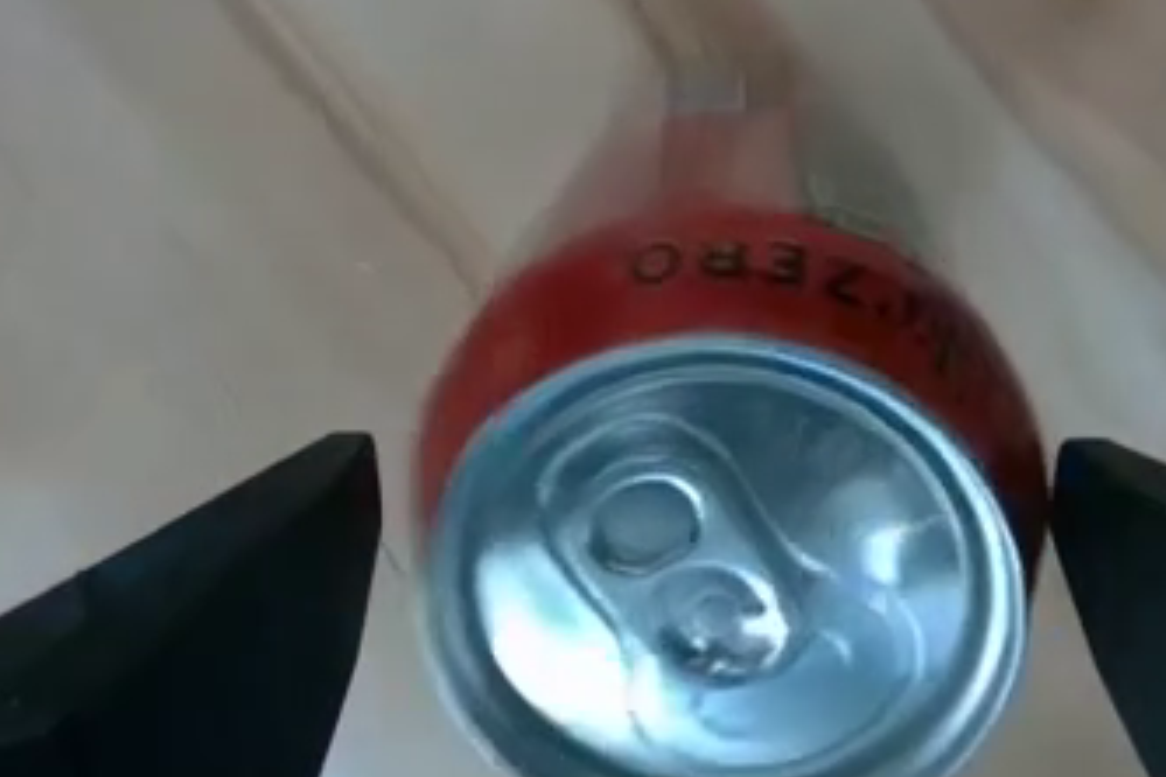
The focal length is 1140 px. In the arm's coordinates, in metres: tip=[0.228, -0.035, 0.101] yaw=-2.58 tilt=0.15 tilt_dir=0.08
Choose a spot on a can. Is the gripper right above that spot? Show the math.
Can: pixel (733, 488)
Where the gripper would land: (720, 485)
Gap right in the image ≈ 0.001 m
Gap up in the image ≈ 0.008 m
Image right, in the arm's axes = (cos(yaw), sin(yaw)) = (cos(-2.58), sin(-2.58)) = (-0.846, -0.533)
Image up, in the arm's axes = (-sin(yaw), cos(yaw)) = (0.533, -0.846)
Move = gap right × image right + gap up × image up = 0.001 × (-0.846, -0.533) + 0.008 × (0.533, -0.846) = (0.003, -0.007) m
New position = tip + move = (0.228, -0.035) + (0.003, -0.007) = (0.231, -0.042) m
Distance to move = √(0.003² + (-0.007)²) = 0.008 m
Lined up (within 0.02 m)? 0.008 < 0.02, so yes
